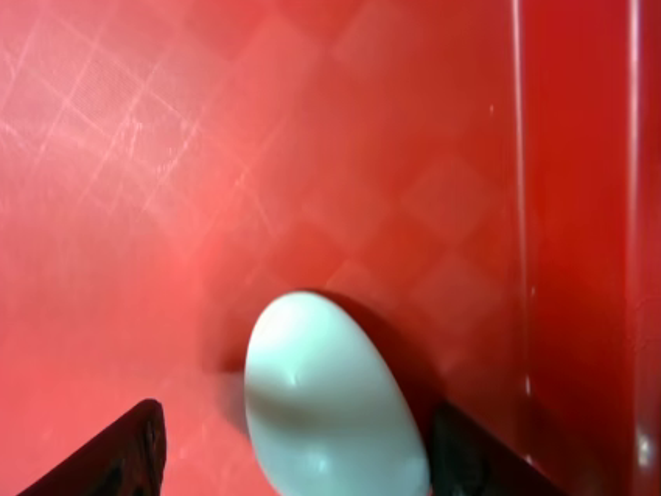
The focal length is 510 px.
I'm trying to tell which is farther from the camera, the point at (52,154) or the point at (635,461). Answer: the point at (52,154)
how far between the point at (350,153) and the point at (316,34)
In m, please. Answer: 0.021 metres
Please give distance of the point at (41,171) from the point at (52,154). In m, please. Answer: 0.005 metres
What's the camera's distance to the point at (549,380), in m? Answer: 0.089 metres
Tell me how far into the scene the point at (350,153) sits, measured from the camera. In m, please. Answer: 0.089 metres
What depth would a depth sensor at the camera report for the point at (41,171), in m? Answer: 0.102 metres
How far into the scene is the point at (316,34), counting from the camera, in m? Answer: 0.085 metres
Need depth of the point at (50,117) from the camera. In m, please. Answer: 0.098 metres
